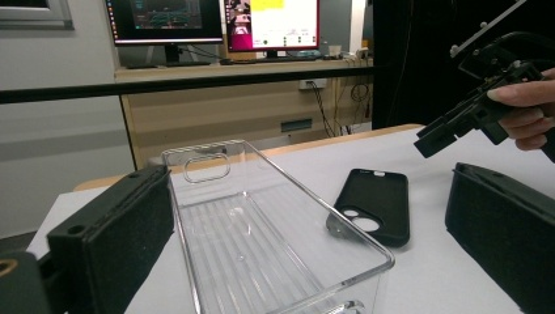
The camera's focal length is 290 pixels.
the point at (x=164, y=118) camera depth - 139.4cm.
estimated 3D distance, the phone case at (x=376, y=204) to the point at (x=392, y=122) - 132.1cm.
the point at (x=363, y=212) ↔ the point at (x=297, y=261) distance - 11.2cm.
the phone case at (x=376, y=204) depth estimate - 33.7cm.
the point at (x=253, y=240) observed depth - 28.5cm.
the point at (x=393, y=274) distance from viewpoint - 23.8cm.
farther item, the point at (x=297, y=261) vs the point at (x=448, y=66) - The point at (x=448, y=66).
